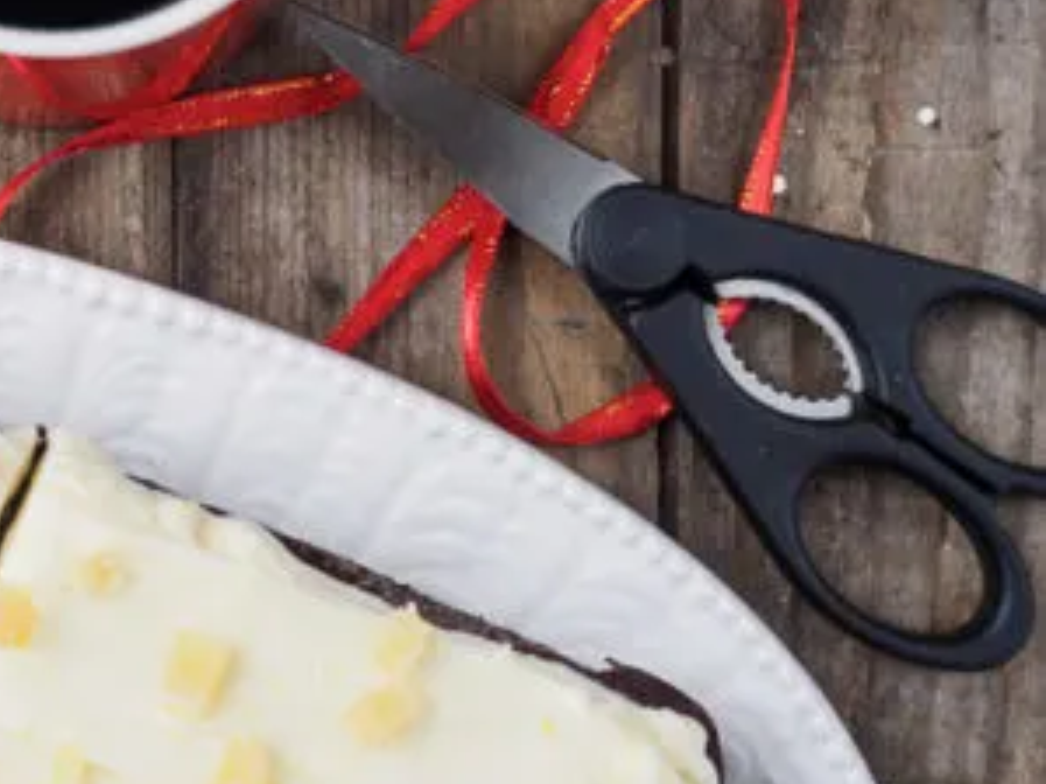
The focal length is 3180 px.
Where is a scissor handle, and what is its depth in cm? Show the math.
Location: (788, 449)
Edge pixels: (631, 190), (1030, 635)
Span in pixels = sqrt((1030 - 631)**2 + (635 - 190)**2) = 598 px
Real span ~ 9.7 cm
Distance = focal length * real span / span in pixels = 3180 * 9.7 / 598 = 51.6 cm
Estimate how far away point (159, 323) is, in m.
0.519
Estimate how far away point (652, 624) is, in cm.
51.5
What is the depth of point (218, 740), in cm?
46.7
